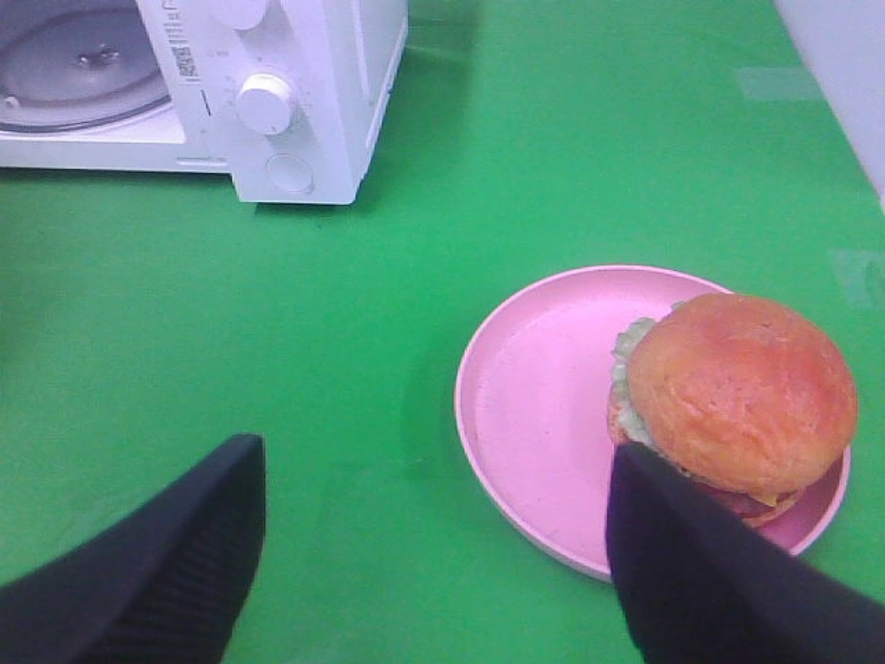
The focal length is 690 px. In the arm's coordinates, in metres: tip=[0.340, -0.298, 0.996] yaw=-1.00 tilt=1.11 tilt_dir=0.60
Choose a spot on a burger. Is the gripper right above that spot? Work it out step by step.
Burger: pixel (740, 394)
Where the gripper would land: below the picture
Gap right in the picture ≈ 0.127 m
Gap up in the picture ≈ 0.119 m
Picture right, in the arm's axes = (cos(yaw), sin(yaw)) = (cos(-1.00), sin(-1.00)) = (0.540, -0.841)
Picture up, in the arm's axes = (-sin(yaw), cos(yaw)) = (0.841, 0.540)
Move = gap right × picture right + gap up × picture up = 0.127 × (0.540, -0.841) + 0.119 × (0.841, 0.540) = (0.169, -0.043) m
New position = tip + move = (0.340, -0.298) + (0.169, -0.043) = (0.509, -0.341) m
Distance to move = √(0.169² + (-0.043)²) = 0.174 m
Lined up (within 0.02 m)? 0.174 ≥ 0.02, so no
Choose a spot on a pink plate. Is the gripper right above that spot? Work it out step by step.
Pink plate: pixel (533, 401)
Where the gripper would land: below the picture
Gap right in the picture ≈ 0.048 m
Gap up in the picture ≈ 0.180 m
Picture right, in the arm's axes = (cos(yaw), sin(yaw)) = (cos(-1.00), sin(-1.00)) = (0.540, -0.841)
Picture up, in the arm's axes = (-sin(yaw), cos(yaw)) = (0.841, 0.540)
Move = gap right × picture right + gap up × picture up = 0.048 × (0.540, -0.841) + 0.180 × (0.841, 0.540) = (0.177, 0.057) m
New position = tip + move = (0.340, -0.298) + (0.177, 0.057) = (0.517, -0.241) m
Distance to move = √(0.177² + 0.057²) = 0.186 m
Lined up (within 0.02 m)? 0.186 ≥ 0.02, so no
